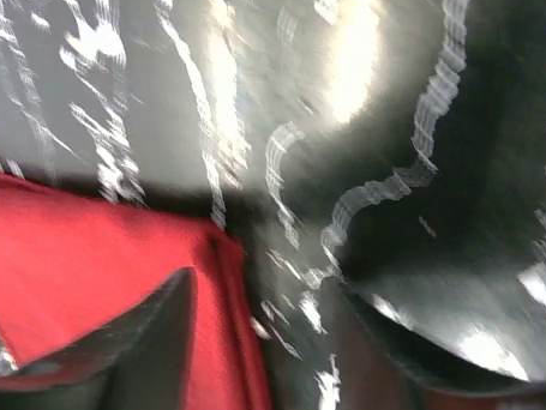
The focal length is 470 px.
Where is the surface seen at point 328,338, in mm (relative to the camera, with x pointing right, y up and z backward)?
(20, -48, -167)

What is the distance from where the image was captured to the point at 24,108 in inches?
7.76

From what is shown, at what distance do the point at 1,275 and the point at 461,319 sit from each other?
25.0 cm

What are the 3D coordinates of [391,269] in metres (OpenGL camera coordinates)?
(0.035, -0.019, -0.138)

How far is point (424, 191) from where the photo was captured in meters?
0.122

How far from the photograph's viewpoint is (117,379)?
71 millimetres

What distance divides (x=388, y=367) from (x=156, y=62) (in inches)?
4.53

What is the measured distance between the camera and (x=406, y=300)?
5.55 inches

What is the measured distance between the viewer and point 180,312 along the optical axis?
12.2cm

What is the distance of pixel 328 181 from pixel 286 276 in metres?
0.043

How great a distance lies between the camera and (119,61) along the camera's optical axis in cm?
15.5

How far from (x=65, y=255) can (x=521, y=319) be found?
18.9 cm

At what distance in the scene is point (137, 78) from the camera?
15.5 cm

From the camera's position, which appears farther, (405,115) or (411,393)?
(405,115)

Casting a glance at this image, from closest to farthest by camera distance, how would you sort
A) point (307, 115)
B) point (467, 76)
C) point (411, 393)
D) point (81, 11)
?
point (411, 393), point (467, 76), point (307, 115), point (81, 11)

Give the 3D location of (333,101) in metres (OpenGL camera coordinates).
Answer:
(0.015, 0.027, -0.123)

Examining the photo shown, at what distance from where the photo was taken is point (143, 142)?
6.61 inches

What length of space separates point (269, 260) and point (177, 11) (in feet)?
0.276

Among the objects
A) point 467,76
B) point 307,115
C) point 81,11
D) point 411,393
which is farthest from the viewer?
point 81,11

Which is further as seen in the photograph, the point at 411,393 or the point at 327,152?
the point at 327,152

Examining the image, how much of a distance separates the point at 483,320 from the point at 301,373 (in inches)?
3.13

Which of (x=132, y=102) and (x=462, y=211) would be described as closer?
(x=462, y=211)

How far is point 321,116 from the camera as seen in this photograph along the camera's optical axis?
0.127 meters
